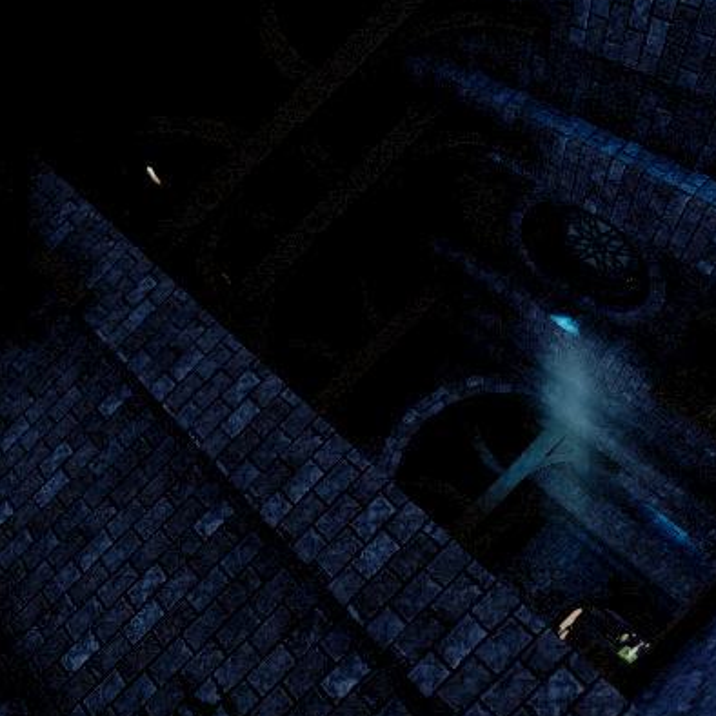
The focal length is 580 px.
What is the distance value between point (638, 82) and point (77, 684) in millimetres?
7625

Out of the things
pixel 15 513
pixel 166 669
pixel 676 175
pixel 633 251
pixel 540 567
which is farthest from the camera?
pixel 540 567

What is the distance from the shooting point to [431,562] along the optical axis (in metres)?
3.73

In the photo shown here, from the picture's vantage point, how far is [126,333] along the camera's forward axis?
504 centimetres

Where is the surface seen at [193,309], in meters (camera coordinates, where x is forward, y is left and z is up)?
(5.00, 1.45, 0.39)

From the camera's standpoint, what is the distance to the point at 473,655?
11.3 feet

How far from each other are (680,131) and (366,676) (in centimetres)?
613

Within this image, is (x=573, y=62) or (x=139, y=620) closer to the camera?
(x=139, y=620)

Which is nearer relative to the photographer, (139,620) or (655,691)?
(139,620)

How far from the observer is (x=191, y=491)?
457 cm

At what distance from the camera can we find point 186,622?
4096mm

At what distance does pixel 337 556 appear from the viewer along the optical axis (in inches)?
151

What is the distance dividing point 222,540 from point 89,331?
2.59m

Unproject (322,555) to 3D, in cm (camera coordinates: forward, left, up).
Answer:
(387, 25, -138)

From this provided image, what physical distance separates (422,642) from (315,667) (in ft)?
2.78

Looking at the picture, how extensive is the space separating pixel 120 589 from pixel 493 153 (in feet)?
23.7

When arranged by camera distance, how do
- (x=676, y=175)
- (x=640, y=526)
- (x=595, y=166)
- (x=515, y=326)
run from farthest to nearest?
(x=640, y=526)
(x=515, y=326)
(x=595, y=166)
(x=676, y=175)

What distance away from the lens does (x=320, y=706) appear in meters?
3.69

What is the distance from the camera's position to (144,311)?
5102 mm

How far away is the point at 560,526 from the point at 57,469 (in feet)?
62.5

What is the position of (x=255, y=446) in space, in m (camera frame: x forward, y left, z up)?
(4.33, 0.80, -0.69)

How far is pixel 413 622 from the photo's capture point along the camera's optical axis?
358cm
